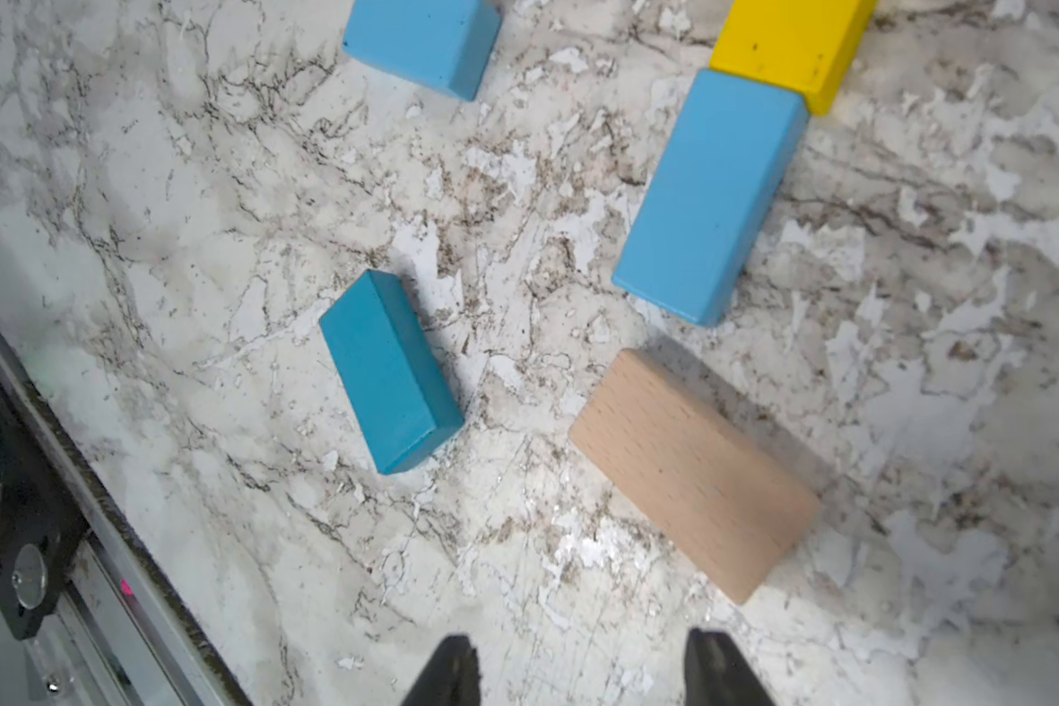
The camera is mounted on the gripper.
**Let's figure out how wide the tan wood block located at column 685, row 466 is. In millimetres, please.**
31 millimetres or so.

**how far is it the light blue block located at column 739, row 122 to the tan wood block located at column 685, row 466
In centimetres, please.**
Best guess: 8.2 centimetres.

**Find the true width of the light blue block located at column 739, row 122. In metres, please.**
0.030 metres or so.

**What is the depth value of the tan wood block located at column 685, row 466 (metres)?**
Looks like 0.152 metres.

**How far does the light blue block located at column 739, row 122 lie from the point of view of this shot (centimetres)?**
15.2 centimetres, roughly.

